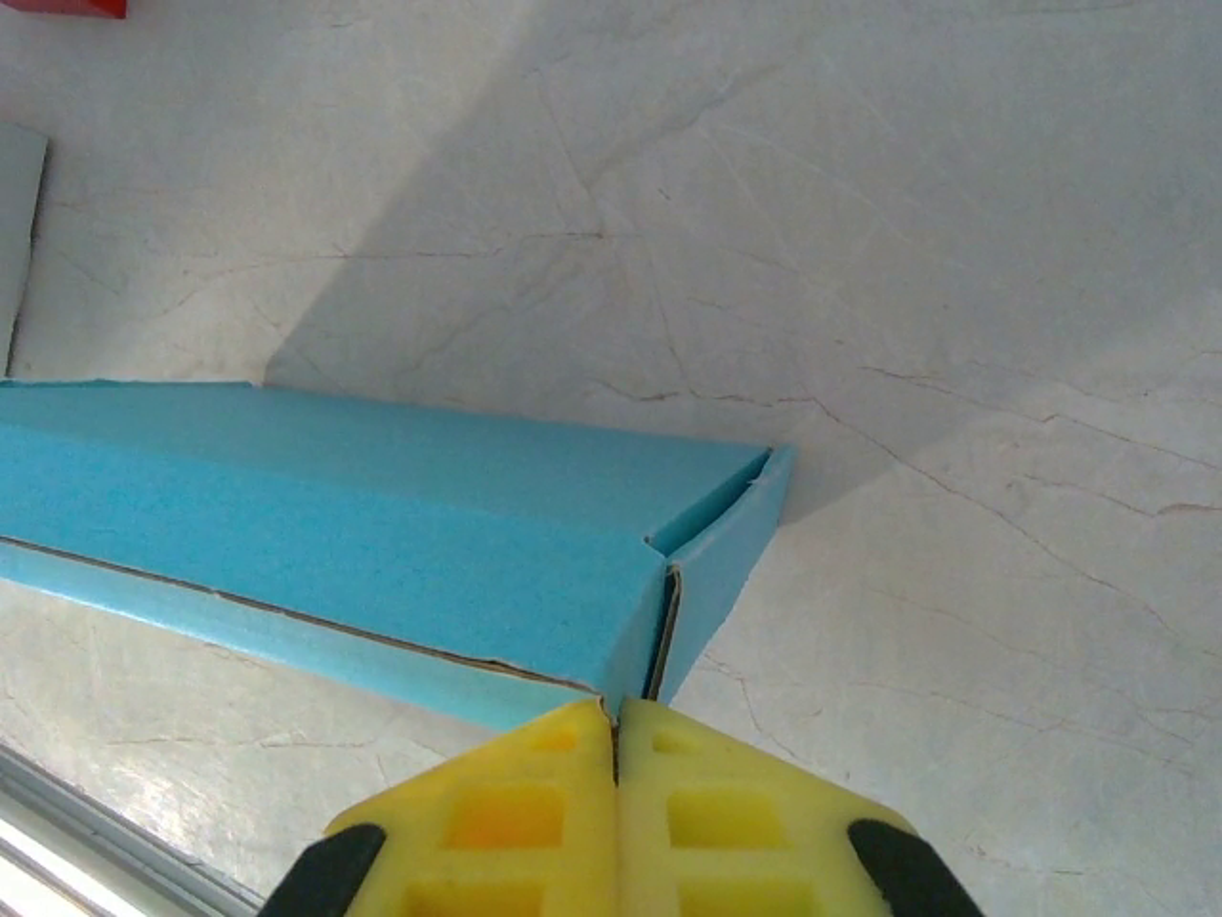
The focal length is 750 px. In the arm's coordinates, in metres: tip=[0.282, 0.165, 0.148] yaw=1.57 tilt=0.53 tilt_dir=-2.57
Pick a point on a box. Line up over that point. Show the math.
Box: at (489, 572)
Where the gripper would land: (660, 686)
Gap right in the image ≈ -0.024 m
Gap up in the image ≈ 0.018 m
Image right, in the arm's axes = (cos(yaw), sin(yaw)) = (cos(1.57), sin(1.57)) = (0.001, 1.000)
Image up, in the arm's axes = (-sin(yaw), cos(yaw)) = (-1.000, 0.001)
Move = gap right * image right + gap up * image up = -0.024 * (0.001, 1.000) + 0.018 * (-1.000, 0.001) = (-0.018, -0.024) m
Goal = tip + move = (0.282, 0.165) + (-0.018, -0.024) = (0.264, 0.141) m
Distance to move = sqrt((-0.018)^2 + (-0.024)^2) = 0.030 m
Already lined up (within 0.02 m)? 0.030 >= 0.02, so no
